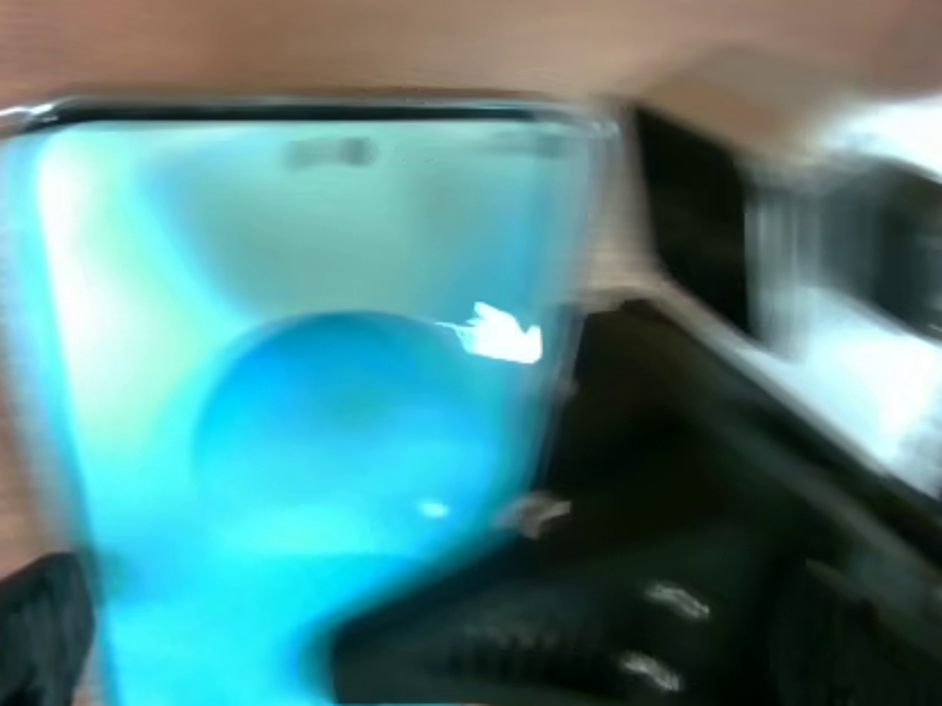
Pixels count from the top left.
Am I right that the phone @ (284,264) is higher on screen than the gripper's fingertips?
yes
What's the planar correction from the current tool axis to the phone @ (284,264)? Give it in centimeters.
left: 1.8 / up: 4.1
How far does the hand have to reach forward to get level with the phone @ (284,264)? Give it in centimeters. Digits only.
1.2
